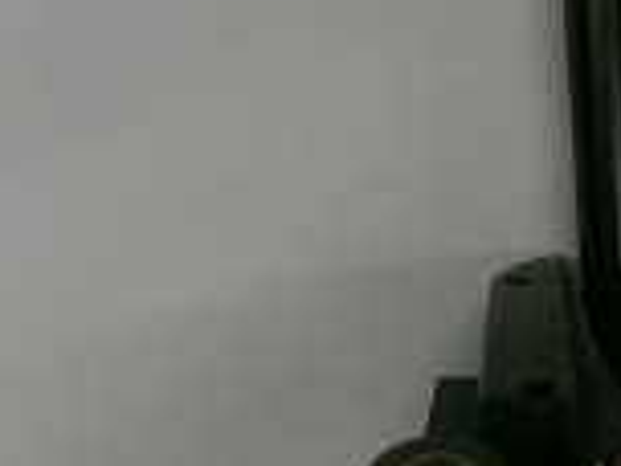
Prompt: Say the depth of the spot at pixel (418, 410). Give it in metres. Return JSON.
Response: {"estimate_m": 0.107}

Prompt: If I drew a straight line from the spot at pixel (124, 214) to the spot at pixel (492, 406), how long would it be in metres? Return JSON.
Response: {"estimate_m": 0.056}

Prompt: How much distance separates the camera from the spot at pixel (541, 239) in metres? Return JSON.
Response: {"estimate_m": 0.097}

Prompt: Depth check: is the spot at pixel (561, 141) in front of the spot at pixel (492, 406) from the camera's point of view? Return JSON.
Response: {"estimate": false}

